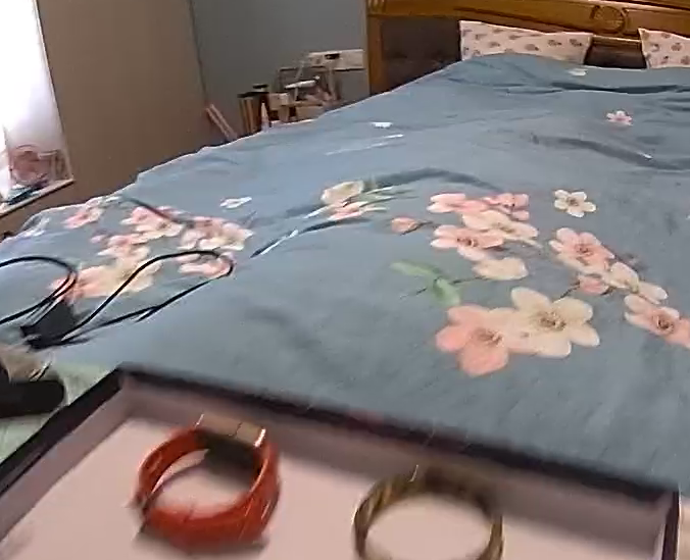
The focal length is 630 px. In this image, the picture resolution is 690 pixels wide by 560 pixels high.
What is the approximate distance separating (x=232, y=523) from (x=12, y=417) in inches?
4.02

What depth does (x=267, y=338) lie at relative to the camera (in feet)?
1.775

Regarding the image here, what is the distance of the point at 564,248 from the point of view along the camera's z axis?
718 millimetres

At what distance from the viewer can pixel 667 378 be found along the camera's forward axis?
18.04 inches

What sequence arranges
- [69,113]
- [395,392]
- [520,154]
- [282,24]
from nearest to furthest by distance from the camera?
[395,392] < [520,154] < [69,113] < [282,24]

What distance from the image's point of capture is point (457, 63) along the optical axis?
1.959 meters

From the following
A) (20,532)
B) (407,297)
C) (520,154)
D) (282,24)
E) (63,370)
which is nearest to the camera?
(20,532)

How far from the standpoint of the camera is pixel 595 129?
130.6 cm

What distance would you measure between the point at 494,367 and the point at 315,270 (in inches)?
8.67

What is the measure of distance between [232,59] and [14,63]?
0.983m

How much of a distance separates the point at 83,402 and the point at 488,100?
156.1 cm

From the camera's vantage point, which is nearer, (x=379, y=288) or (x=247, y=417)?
(x=247, y=417)

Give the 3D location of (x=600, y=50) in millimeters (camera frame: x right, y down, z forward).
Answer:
(811, -806, 1859)

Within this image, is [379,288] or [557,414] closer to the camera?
[557,414]

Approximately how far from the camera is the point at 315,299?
0.573 m

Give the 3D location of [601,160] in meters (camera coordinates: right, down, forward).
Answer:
(0.468, -0.246, 1.097)

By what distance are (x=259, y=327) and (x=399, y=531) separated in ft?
1.070

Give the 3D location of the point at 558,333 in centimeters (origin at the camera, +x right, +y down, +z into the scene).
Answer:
(18.2, 3.9, 51.7)

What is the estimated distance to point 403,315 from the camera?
531 mm

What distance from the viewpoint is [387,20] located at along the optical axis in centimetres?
227.7

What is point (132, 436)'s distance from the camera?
33.3 cm

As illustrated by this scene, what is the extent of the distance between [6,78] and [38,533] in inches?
105.48

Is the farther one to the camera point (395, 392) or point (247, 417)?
point (395, 392)
